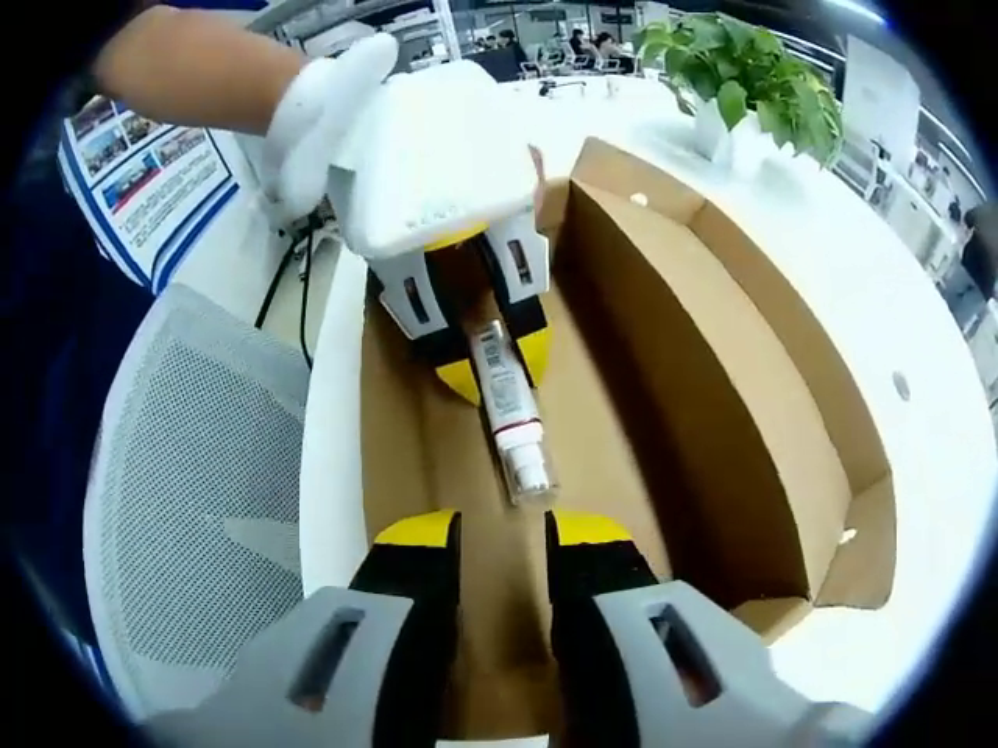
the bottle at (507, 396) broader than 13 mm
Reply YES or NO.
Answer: YES
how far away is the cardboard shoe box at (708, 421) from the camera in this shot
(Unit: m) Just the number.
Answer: 0.131
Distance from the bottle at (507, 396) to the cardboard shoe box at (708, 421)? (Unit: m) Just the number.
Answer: 0.111
